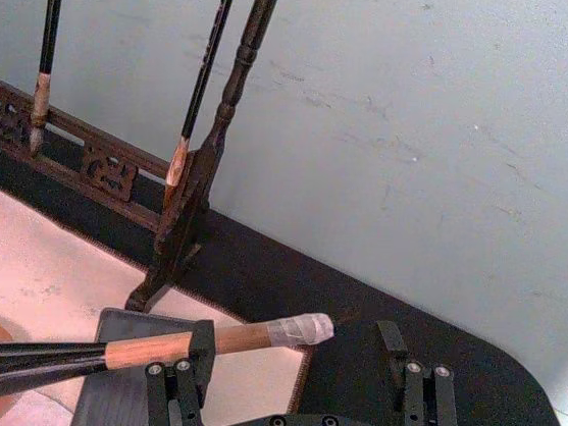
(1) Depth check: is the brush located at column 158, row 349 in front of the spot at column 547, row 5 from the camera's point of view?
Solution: yes
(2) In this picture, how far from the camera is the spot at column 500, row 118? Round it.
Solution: approximately 38 centimetres
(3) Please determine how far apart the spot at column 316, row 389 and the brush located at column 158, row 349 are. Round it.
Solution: approximately 16 centimetres
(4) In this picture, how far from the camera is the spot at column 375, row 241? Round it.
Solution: approximately 46 centimetres
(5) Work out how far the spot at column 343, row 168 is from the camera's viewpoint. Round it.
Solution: approximately 44 centimetres
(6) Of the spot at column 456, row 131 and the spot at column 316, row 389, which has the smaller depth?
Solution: the spot at column 316, row 389
